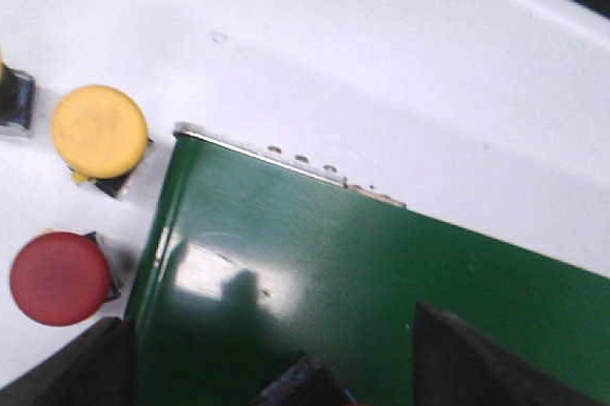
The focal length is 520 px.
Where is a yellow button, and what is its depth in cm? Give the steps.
Position in the image: (100, 134)
Opposite edges: (53, 132), (146, 132)
Span in pixels = 146 − 53 = 93 px
Physical span ≈ 3.7 cm
Distance = focal length × physical span / span in pixels = 520 × 3.7 / 93 = 20.7 cm
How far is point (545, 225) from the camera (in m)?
0.344
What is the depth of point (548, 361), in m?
0.263
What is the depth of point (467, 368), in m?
0.098
